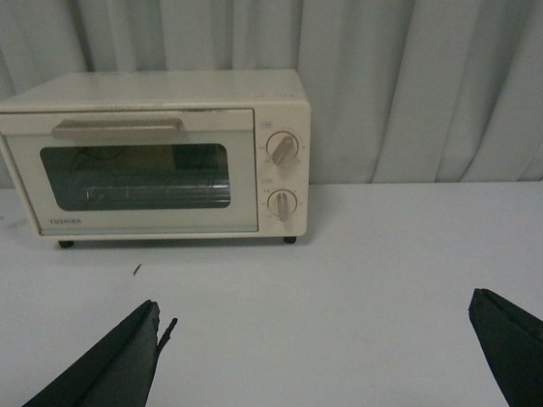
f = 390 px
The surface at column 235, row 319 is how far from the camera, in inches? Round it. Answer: About 17 inches
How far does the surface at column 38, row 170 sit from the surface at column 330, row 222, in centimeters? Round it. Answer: About 42 centimeters
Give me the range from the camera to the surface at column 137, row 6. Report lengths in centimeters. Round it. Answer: About 55 centimeters
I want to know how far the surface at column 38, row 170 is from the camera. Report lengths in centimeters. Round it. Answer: About 46 centimeters
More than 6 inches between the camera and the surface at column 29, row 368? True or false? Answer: True
